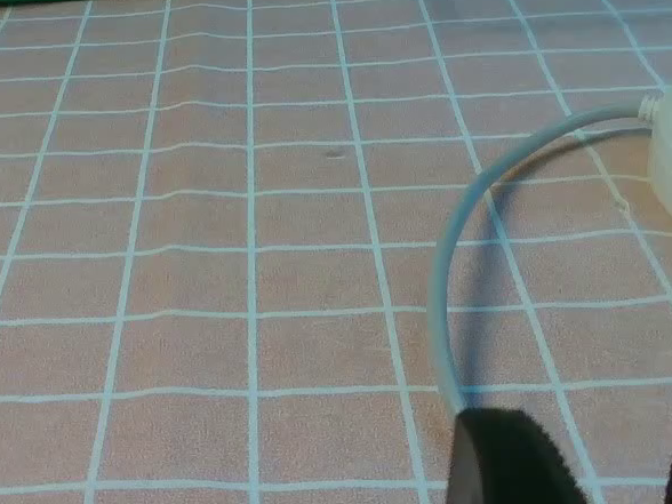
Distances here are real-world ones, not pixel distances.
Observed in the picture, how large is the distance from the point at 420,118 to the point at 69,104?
0.17 m

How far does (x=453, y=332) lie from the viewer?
0.35 m

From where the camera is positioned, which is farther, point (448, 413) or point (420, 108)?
point (420, 108)

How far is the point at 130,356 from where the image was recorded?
33.9cm

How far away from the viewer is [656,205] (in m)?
0.41

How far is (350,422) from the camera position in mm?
316

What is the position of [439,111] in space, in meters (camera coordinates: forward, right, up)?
(0.467, 0.046, 0.063)

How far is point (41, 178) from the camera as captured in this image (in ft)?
1.41

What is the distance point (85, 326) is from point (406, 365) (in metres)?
0.11

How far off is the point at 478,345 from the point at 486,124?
145 millimetres

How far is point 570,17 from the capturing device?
540 mm

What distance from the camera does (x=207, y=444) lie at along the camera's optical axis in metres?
0.31

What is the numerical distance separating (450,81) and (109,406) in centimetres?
24.6

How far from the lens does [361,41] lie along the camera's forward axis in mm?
526

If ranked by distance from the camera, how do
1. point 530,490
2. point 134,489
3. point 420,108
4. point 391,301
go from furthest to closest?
point 420,108 > point 391,301 > point 134,489 > point 530,490

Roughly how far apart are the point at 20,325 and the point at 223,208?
0.10m

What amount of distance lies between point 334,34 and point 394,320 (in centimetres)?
22.7

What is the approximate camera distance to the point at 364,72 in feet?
1.64

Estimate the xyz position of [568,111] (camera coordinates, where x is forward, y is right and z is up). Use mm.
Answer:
(465, 100, 62)

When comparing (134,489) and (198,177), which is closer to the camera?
(134,489)

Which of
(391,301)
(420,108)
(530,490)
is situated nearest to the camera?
(530,490)

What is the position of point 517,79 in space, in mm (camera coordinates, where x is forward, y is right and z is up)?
(490, 83, 80)
